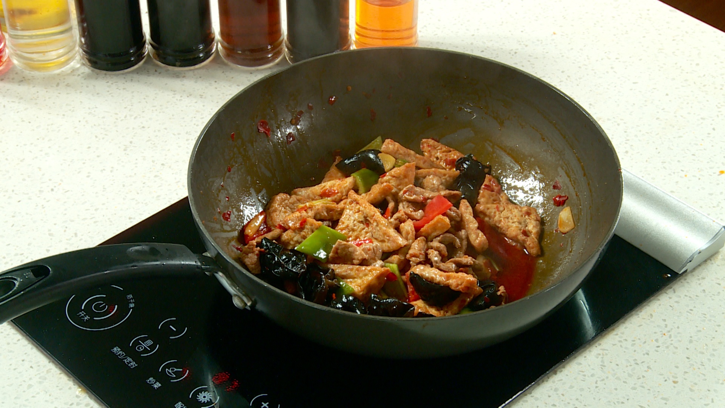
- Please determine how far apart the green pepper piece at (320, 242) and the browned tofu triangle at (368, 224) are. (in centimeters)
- About 4.6cm
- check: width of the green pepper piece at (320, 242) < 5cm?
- Yes
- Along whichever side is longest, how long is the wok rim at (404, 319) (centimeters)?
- About 26.8cm
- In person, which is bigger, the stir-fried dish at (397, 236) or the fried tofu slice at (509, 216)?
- The stir-fried dish
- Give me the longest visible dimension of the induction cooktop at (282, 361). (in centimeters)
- About 42.9cm
